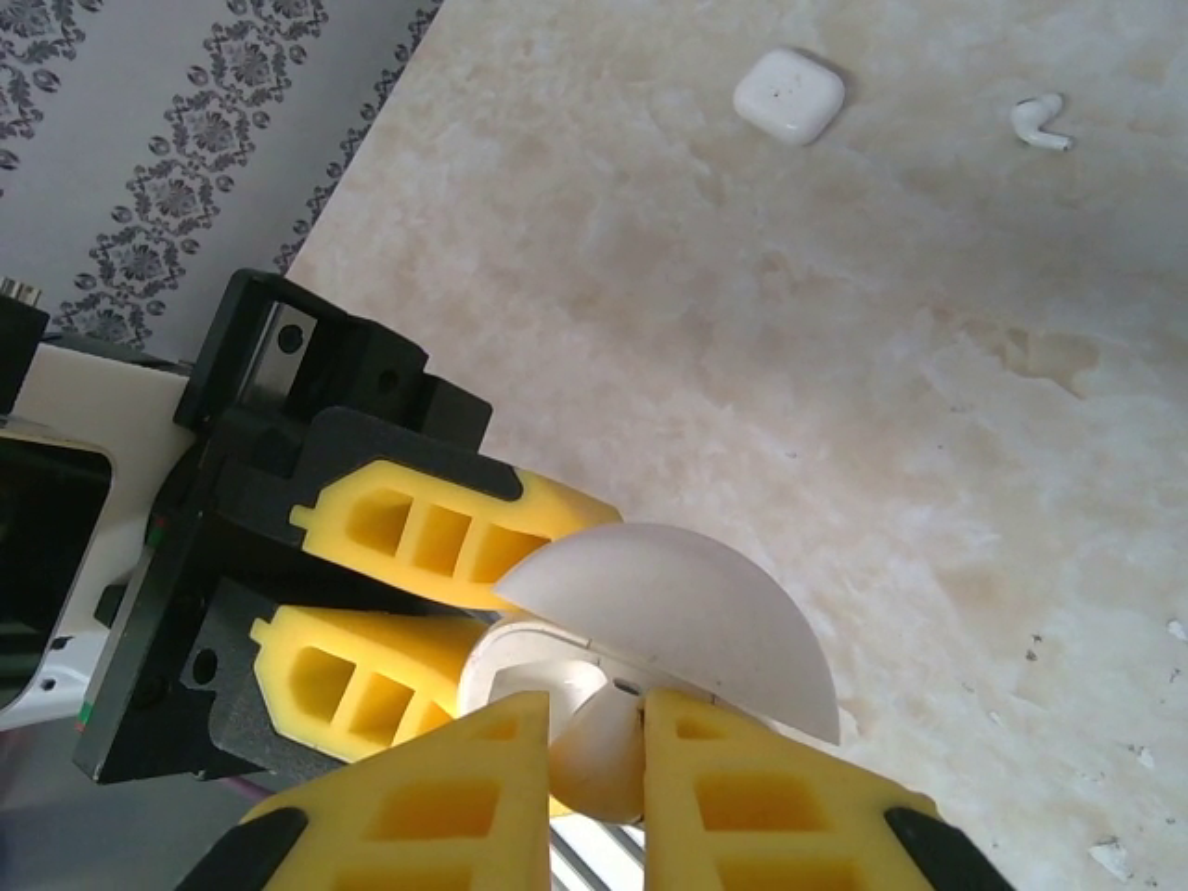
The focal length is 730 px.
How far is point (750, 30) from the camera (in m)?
0.448
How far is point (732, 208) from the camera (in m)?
0.431
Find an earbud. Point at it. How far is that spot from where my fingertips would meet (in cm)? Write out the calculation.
Where the fingertips would meet: at (599, 729), depth ≈ 9.3 cm
Earbud: at (1033, 116), depth ≈ 35.9 cm
Ahead = object depth - fingertip depth = 35.9 - 9.3 = 26.6 cm
Right of the fingertips ≈ 21.8 cm
Down from the fingertips ≈ -20.3 cm
Distance = √(ahead² + right² + down²) = √(26.6² + 21.8² + (-20.3)²) = 39.9 cm
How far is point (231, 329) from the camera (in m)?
0.150
